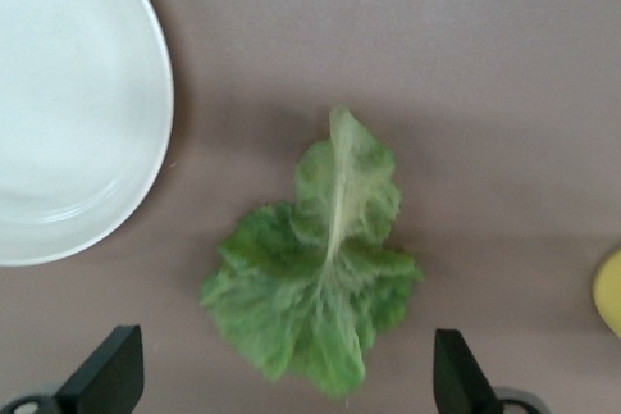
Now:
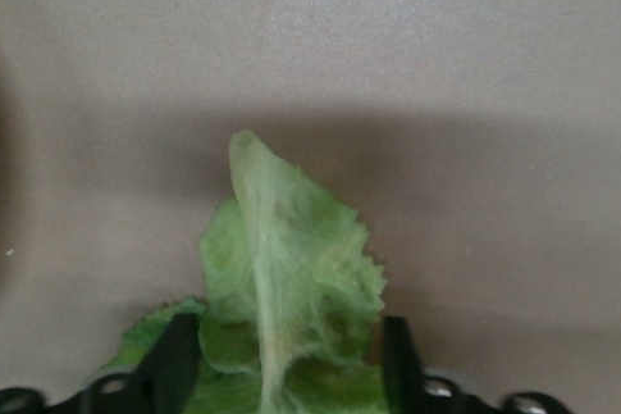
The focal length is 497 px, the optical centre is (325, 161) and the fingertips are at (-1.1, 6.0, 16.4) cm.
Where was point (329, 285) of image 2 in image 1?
[372, 195]
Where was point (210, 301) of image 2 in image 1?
[296, 202]
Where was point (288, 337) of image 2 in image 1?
[346, 222]
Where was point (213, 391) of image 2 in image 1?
[292, 257]
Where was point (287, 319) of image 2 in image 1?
[348, 212]
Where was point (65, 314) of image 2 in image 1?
[203, 205]
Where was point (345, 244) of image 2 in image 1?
[383, 173]
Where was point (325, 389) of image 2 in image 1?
[362, 256]
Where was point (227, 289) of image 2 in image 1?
[310, 194]
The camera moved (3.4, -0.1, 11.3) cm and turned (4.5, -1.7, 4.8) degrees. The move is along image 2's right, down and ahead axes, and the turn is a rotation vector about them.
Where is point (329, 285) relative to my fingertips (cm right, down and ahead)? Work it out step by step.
In image 1: (372, 195)
Lens distortion: small
Corrected for the turn = (372, 195) rotated by (-4.5, 1.7, -4.8) degrees = (392, 230)
Disparity in x = 392 − 329 = 63 px
Pixels from centre = 392 − 325 = 67 px
Depth = (focal length × move right − pixels from centre × move ahead) ÷ disparity = (497 × 3.4 − 67 × 11.3) ÷ 63 = (1689.8 − 757.1) ÷ 63 = 932.7 ÷ 63 = 14.8 cm
Right of the camera = (x − centre x) × depth ÷ focal length = (329 − 325) × 14.8 ÷ 497 = 0.1 cm
Down from the camera = (y − centre y) × depth ÷ focal length = (285 − 161) × 14.8 ÷ 497 = 3.7 cm
Offset = (right, down, depth) − fingertips = (0.1, 3.7, 14.8) − (-1.1, 6.0, 16.4) = (1.2, -2.3, -1.6) cm
If I closed now, would that point be between the fingertips? no
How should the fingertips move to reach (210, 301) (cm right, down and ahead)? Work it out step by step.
In image 1: (296, 202)
Lens distortion: small
Corrected for the turn = (296, 202) rotated by (-4.5, 1.7, -4.8) degrees = (316, 243)
Disparity in x = 316 − 210 = 106 px
Pixels from centre = 316 − 325 = -9 px
Depth = (focal length × move right − pixels from centre × move ahead) ÷ disparity = (497 × 3.4 − (-9) × 11.3) ÷ 106 = (1689.8 − (-101.7)) ÷ 106 = 1791.5 ÷ 106 = 16.9 cm
Right of the camera = (x − centre x) × depth ÷ focal length = (210 − 325) × 16.9 ÷ 497 = -3.9 cm
Down from the camera = (y − centre y) × depth ÷ focal length = (301 − 161) × 16.9 ÷ 497 = 4.8 cm
Offset = (right, down, depth) − fingertips = (-3.9, 4.8, 16.9) − (-1.1, 6.0, 16.4) = (-2.8, -1.2, 0.5) cm
If I closed now, would that point be between the fingertips? maybe
